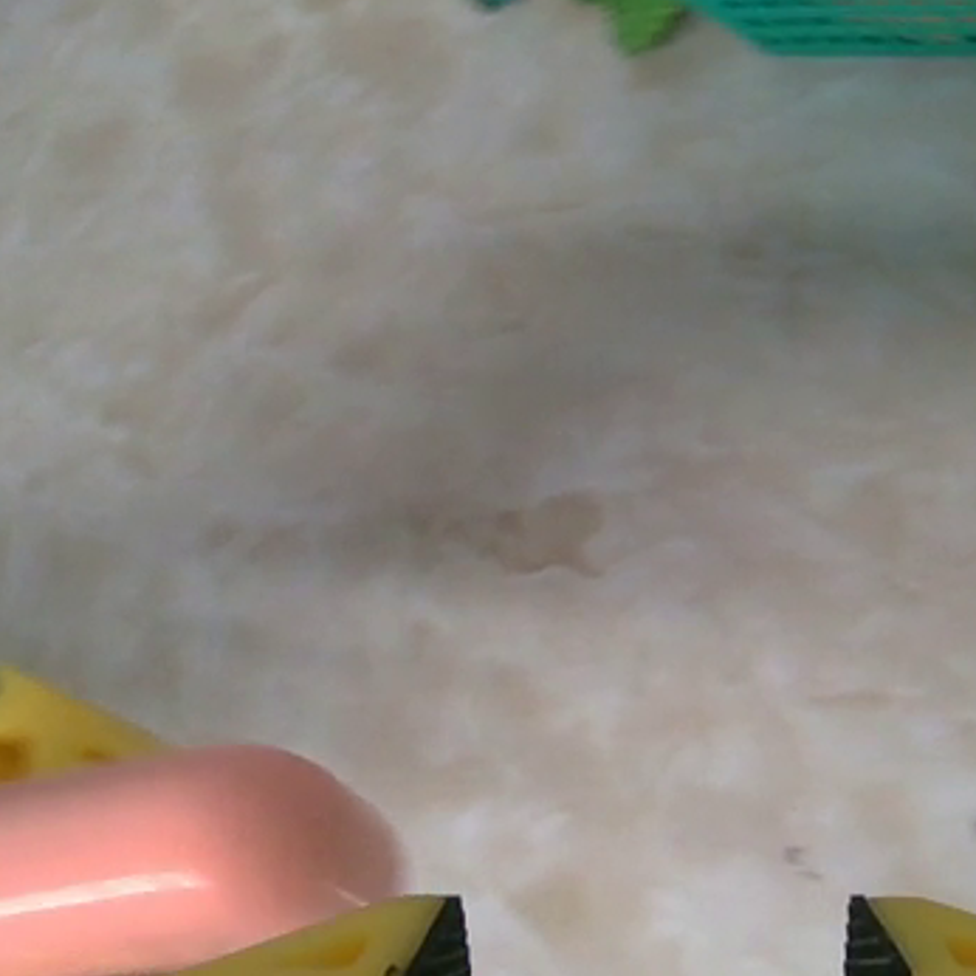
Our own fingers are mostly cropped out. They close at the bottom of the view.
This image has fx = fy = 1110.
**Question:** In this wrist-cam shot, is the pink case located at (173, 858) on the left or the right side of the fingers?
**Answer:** left

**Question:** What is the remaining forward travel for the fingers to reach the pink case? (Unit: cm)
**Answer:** 2.1

